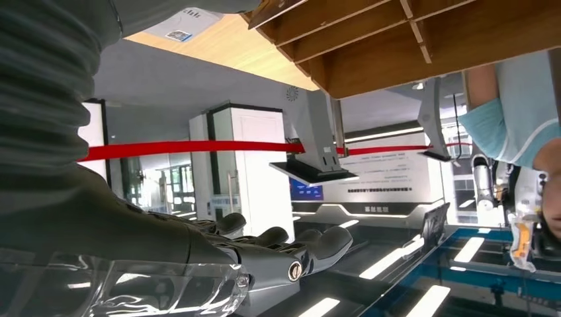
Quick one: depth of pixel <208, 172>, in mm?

3733 mm

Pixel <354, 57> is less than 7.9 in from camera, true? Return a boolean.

false

